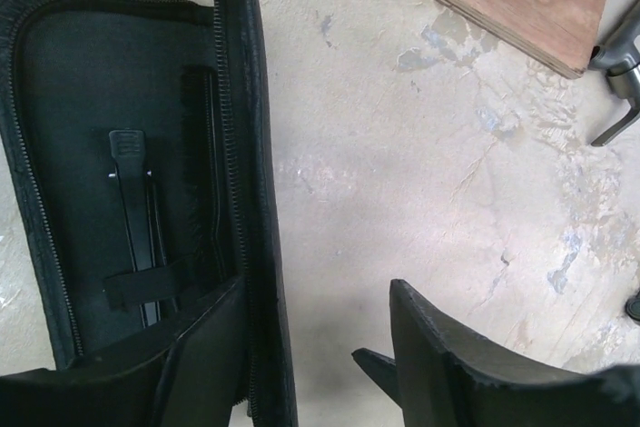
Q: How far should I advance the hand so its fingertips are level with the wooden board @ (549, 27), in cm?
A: approx. 21.3cm
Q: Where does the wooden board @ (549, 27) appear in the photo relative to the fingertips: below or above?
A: above
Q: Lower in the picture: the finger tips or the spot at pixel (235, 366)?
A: the spot at pixel (235, 366)
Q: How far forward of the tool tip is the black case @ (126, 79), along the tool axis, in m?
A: approx. 0.086m
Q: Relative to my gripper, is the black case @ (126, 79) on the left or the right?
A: left
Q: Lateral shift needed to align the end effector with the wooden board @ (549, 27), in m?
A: 0.162m right
